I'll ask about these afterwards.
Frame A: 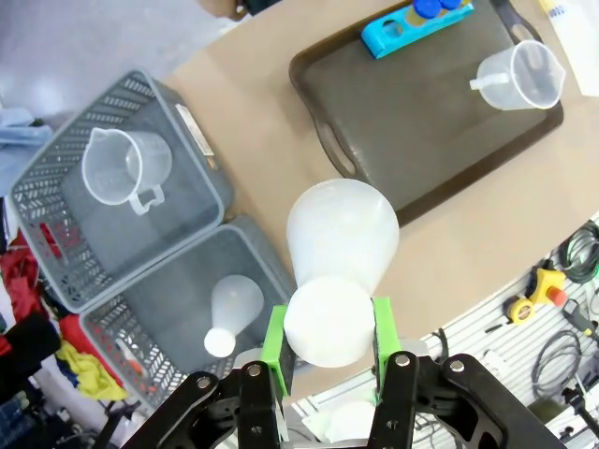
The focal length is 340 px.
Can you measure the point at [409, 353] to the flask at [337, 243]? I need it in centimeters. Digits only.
7.6

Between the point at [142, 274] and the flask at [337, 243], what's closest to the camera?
flask at [337, 243]

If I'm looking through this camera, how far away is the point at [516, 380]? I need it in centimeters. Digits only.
75.4

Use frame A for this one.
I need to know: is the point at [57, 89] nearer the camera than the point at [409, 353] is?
nope

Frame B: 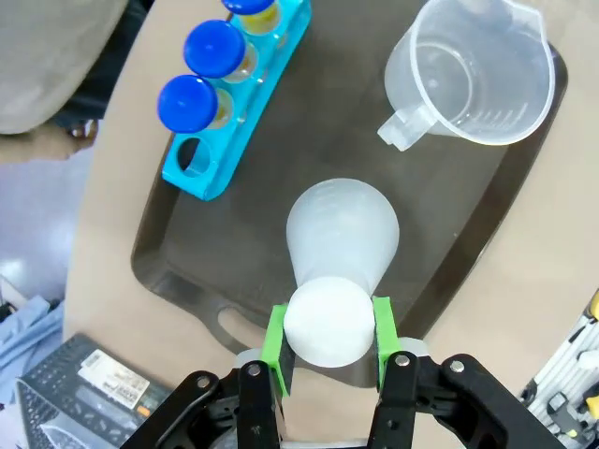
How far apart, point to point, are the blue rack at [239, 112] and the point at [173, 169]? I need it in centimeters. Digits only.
6.6

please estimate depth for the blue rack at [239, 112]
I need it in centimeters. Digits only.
22.6

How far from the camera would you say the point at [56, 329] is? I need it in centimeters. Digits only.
118.5

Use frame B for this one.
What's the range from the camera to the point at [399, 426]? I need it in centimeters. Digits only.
7.5

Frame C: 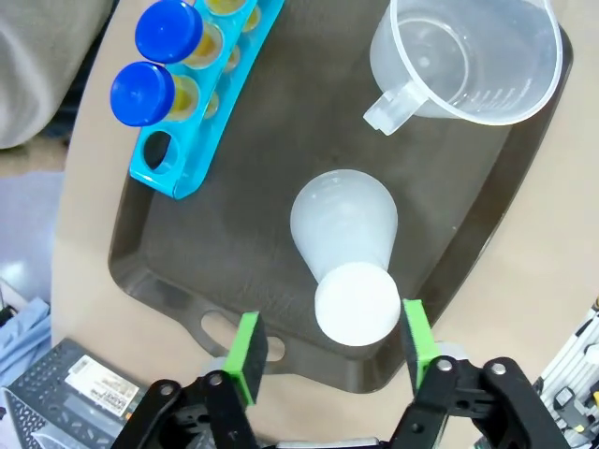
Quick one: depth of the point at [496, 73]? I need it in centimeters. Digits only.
18.5

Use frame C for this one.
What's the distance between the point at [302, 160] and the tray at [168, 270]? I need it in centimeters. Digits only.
16.5

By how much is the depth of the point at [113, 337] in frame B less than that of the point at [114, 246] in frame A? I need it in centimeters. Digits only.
14.5

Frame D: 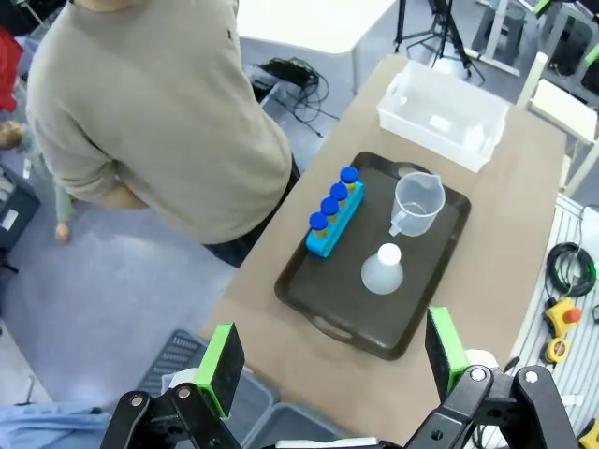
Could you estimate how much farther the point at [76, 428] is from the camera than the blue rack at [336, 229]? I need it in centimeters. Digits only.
42.9

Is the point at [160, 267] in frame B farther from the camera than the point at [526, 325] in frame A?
nope

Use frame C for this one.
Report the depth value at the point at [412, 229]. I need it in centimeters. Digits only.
27.4

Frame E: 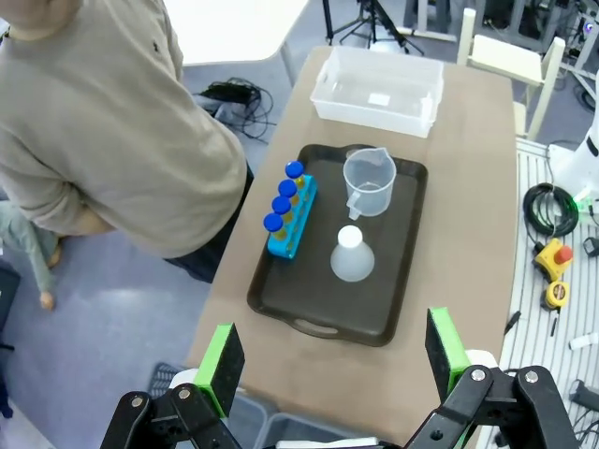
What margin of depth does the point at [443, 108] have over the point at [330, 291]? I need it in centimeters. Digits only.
12.1

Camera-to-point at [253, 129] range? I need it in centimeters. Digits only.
201.6

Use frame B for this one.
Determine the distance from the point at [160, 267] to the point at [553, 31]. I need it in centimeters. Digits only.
47.4

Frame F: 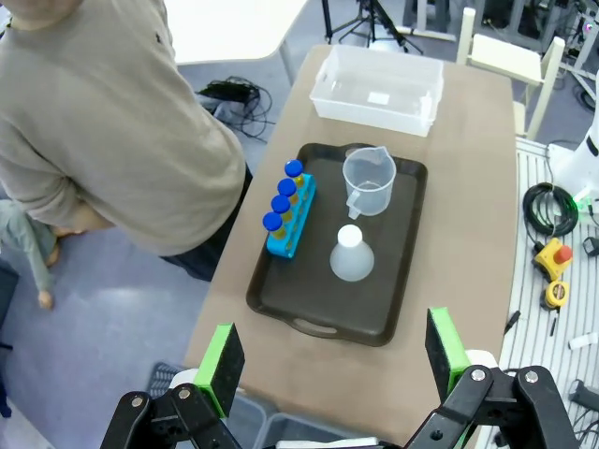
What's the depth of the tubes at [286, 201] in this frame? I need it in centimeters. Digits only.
60.4

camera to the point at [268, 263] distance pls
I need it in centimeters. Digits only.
68.0

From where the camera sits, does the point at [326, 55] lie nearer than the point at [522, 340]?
nope

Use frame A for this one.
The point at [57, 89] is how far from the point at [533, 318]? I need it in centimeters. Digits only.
209.9

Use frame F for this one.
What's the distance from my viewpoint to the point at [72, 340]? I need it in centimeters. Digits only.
169.2

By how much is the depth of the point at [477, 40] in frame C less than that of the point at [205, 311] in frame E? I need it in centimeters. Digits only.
47.9

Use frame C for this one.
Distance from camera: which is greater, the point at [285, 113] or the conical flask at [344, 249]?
point at [285, 113]

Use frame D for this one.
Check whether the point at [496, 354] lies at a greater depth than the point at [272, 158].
nope

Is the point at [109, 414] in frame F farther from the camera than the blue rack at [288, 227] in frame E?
yep

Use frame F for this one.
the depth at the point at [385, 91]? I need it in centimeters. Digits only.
81.1

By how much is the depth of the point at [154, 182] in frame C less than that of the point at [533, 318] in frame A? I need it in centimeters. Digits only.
48.5

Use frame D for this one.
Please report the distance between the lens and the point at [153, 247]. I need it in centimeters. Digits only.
182.4

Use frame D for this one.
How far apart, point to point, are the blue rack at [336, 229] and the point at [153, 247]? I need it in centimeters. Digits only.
147.9

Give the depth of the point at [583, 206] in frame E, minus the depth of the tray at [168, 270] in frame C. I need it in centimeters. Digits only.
39.1

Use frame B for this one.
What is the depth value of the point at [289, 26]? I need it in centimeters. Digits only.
21.5

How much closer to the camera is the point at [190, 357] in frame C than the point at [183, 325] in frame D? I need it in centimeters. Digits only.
126.2

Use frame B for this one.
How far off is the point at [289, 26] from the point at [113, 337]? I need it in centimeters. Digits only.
39.9

